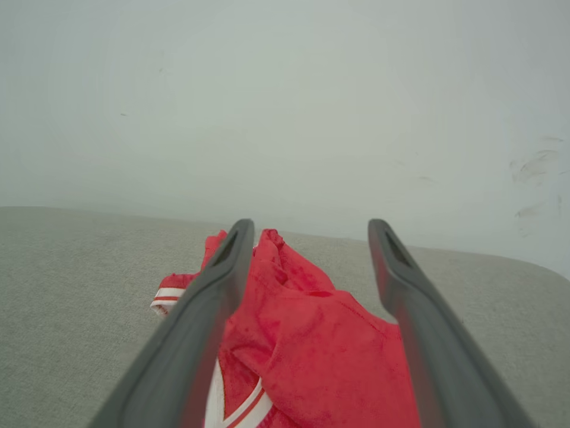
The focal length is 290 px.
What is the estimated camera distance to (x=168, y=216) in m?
0.743

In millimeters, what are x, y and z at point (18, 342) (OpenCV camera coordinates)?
(-256, 124, 287)

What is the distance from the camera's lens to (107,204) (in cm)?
77.7

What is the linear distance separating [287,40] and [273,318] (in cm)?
48.2

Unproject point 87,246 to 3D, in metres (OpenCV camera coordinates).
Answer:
(-0.291, 0.048, 0.446)

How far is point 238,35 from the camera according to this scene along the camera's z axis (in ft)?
1.756

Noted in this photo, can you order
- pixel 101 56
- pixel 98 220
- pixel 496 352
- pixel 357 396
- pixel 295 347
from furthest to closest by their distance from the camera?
pixel 101 56 > pixel 98 220 > pixel 496 352 > pixel 295 347 > pixel 357 396

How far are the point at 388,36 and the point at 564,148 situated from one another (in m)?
0.379

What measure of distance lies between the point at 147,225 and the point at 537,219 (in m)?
0.744

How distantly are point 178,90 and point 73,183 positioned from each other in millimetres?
405

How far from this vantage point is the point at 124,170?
718mm

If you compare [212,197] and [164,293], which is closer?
[164,293]

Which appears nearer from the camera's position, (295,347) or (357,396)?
(357,396)

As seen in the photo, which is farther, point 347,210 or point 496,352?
point 347,210

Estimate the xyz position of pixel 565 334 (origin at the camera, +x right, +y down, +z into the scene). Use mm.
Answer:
(312, 135, 288)

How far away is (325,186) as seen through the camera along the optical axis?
61.3 centimetres

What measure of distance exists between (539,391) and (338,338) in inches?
7.48

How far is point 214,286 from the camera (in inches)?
3.23

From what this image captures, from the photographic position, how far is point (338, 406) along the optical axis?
0.202m

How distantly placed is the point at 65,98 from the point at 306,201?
23.39 inches

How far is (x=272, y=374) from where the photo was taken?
22.0cm

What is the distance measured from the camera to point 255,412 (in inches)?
8.58

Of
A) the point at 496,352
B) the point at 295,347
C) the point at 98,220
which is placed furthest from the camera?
the point at 98,220
